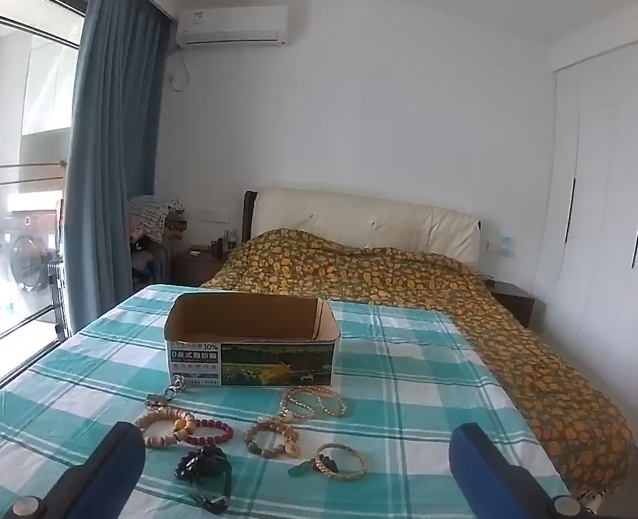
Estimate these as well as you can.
1. Would you say the spot at pixel column 217, row 206 sits under 5 feet away from the camera? (Y/N)
N
2. How far away from the viewer does the spot at pixel column 249, row 128 sit in feet? Just the number.
9.1
3. Guess how far the spot at pixel column 542, row 334 is from the lens. Answer in feet. Just the number.
8.7
4. Which one is more in the foreground, the spot at pixel column 264, row 438 or the spot at pixel column 234, row 173?
spot at pixel column 264, row 438
5. What's the depth to the spot at pixel column 356, row 258 in feet? Just the number.
8.3
6. Depth estimate for the spot at pixel column 297, row 63, please. Answer in feet. Just the number.
8.7
7. If I drew a straight line from the spot at pixel column 264, row 438 to the spot at pixel column 356, row 258, how long would it be in feet? Just the number.
6.8
